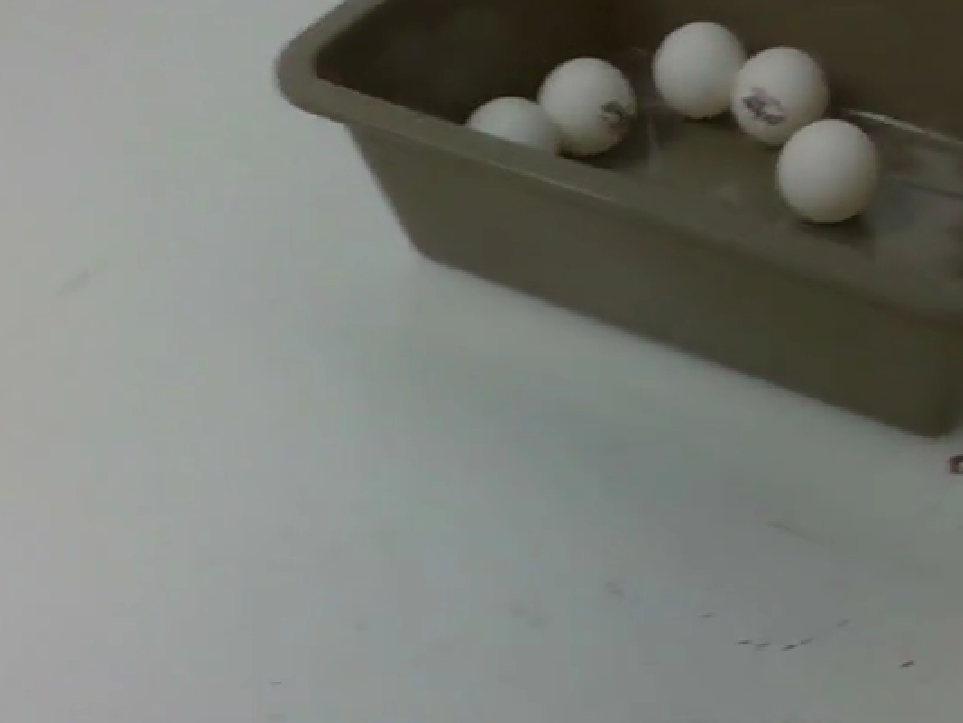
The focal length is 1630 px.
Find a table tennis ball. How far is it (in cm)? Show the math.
Location: (588, 100)
Edges: (569, 62), (611, 147)
Size in pixels = sqrt((611 - 569)**2 + (147 - 62)**2) = 95 px
Real size ~ 4.0 cm
Distance from the camera = focal length * real size / size in pixels = 1630 * 4.0 / 95 = 68.6 cm
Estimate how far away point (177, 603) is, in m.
0.537
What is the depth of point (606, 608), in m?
0.526
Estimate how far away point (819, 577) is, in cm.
53.1
